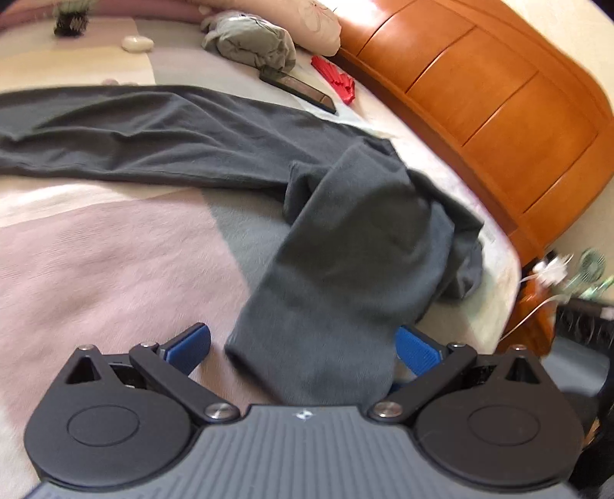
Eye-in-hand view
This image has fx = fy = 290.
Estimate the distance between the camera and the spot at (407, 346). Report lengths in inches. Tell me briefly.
5in or so.

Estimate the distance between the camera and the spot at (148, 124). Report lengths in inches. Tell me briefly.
9in or so.

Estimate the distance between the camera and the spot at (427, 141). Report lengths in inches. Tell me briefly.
29in or so.

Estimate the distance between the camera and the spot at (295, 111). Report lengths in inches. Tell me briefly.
15in or so.

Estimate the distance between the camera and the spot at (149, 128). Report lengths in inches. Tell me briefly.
8in or so.

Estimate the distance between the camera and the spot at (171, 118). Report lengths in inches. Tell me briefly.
9in or so.

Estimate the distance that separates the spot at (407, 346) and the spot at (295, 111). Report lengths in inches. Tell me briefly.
Straight line: 14in.

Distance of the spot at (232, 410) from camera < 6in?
yes

